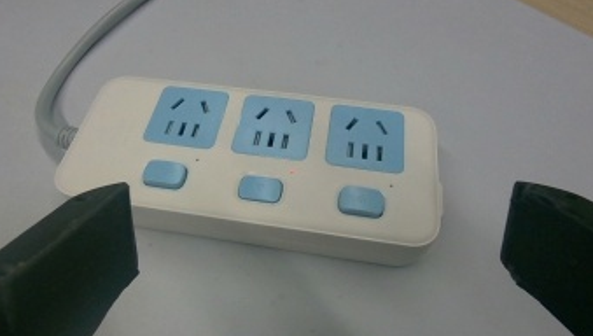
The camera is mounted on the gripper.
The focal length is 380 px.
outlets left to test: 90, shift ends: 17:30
How far back from the lens is the strip located at [265, 172], in cm? Roughly is fine. Tell me briefly.
It's about 16 cm away.
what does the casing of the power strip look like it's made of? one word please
plastic
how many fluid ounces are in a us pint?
16 fluid ounces
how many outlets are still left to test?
there are 90 outlets left to test.
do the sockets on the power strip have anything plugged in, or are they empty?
all the sockets are empty.
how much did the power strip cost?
can't tell from the photo
